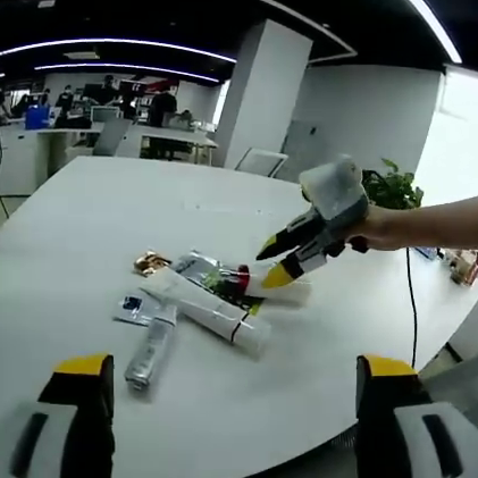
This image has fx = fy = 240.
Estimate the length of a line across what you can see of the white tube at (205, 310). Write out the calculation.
Physical span: about 4.3 cm
Edges: (198, 323), (214, 295)
Span in pixels = sqrt((214 - 198)^2 + (323 - 295)^2) = 32 px
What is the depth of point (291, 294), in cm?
38.1
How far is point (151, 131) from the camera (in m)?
2.454
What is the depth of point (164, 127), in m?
3.261
